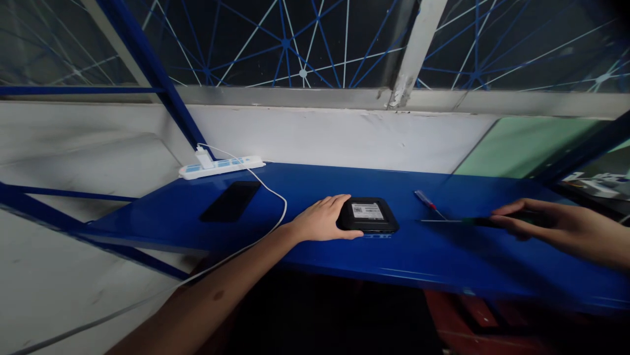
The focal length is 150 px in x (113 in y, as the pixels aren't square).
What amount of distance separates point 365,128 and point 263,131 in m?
0.328

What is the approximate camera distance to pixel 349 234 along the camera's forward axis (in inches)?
11.06

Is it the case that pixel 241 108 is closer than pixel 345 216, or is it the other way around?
pixel 345 216

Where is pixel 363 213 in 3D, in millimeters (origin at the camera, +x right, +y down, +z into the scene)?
(87, 104, 318)

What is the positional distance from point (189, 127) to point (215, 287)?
23.04 inches

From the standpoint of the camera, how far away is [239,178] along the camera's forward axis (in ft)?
1.799

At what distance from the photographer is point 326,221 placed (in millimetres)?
284

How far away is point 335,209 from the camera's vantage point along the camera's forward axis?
30.6 centimetres

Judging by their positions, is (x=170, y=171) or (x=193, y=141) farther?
(x=170, y=171)

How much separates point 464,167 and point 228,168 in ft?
2.568

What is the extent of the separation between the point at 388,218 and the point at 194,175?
558 mm

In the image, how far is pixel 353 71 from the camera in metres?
0.429

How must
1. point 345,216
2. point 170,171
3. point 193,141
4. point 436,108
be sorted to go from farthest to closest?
point 170,171 > point 193,141 > point 436,108 > point 345,216

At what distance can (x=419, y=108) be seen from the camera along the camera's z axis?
1.553ft

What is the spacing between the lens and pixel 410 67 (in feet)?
1.306

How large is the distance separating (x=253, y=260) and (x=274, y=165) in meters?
0.419

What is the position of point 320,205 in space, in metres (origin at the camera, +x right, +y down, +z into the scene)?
(-0.004, 0.083, 0.321)

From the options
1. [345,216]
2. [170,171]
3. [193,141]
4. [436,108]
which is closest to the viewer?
[345,216]

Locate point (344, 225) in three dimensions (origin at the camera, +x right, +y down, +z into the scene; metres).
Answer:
(0.043, 0.126, 0.294)

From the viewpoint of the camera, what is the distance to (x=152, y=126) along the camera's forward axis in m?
0.561

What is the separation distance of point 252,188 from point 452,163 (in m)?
0.643

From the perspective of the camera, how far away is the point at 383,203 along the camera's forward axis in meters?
0.356
